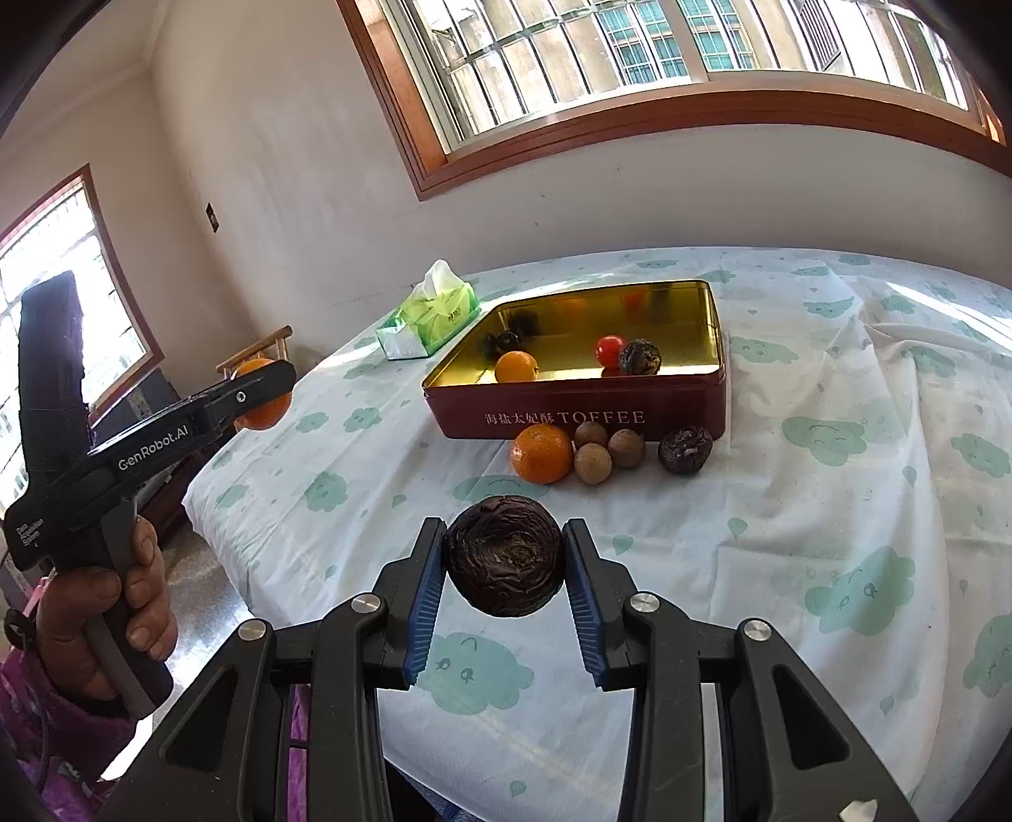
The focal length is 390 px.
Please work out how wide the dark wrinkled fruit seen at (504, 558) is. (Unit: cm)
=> Best guess: 3 centimeters.
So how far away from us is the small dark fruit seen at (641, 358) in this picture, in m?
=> It's 0.28 meters away.
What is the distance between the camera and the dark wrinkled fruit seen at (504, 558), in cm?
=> The dark wrinkled fruit seen at (504, 558) sits about 11 centimeters away.
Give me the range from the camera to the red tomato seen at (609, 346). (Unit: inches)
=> 13 inches, roughly.
